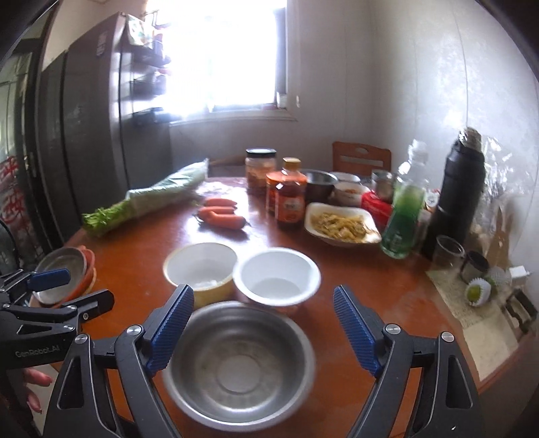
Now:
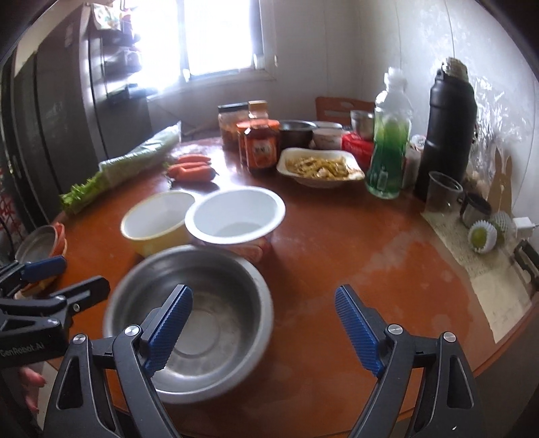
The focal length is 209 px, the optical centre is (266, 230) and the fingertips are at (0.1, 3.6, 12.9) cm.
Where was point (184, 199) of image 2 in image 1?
[222, 250]
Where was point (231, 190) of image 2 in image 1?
[270, 251]
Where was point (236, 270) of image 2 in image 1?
[282, 327]
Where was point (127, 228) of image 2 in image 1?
[169, 272]
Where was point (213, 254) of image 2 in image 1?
[262, 312]
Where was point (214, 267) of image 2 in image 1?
[260, 322]
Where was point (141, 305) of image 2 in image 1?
[193, 350]
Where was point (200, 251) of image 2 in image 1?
[250, 308]
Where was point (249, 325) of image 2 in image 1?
[292, 371]
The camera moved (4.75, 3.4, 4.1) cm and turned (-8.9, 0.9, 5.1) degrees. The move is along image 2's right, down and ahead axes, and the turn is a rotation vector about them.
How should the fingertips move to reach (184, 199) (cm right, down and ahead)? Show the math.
Same point in image 1: (222, 250)
Lens distortion: too large to triangulate
Depth ≈ 28.4 cm
Right of the camera ≈ -11.8 cm
Down from the camera ≈ -4.5 cm
From the fingertips = (right, down, depth) − fingertips = (-11.8, -4.5, 28.4) − (0.1, 3.6, 12.9) = (-11.9, -8.1, 15.5) cm
Would closing now pinch that exact spot? no
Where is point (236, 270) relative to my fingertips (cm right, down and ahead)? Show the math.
Same point in image 1: (282, 327)
Lens distortion: small
With the camera's turn undone = (282, 327) rotated by (8.9, -0.9, -5.1) degrees = (285, 288)
Parallax in x = 285 − 236 = 49 px
Pixels from centre = 285 − 266 = 19 px
Depth = (focal length × move right − pixels from centre × move ahead) / parallax = (209 × 4.75 − 19 × 4.1) / 49 = (992.75 − 77.9) / 49 = 914.85 / 49 = 18.7 cm
Right of the camera = (x − centre x) × depth / focal length = (236 − 266) × 18.7 / 209 = -2.7 cm
Down from the camera = (y − centre y) × depth / focal length = (270 − 230) × 18.7 / 209 = 3.6 cm
From the fingertips = (right, down, depth) − fingertips = (-2.7, 3.6, 18.7) − (0.1, 3.6, 12.9) = (-2.8, 0.0, 5.8) cm
Would closing now pinch that exact spot? no
